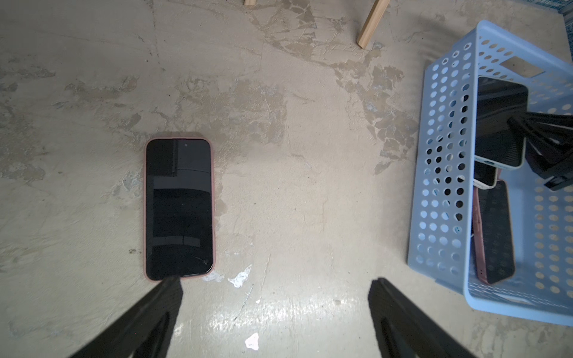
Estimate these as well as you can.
> Say whether the pink-cased phone @ (206, 139) is less than 6 inches from the pincer tips. Return a boolean.
false
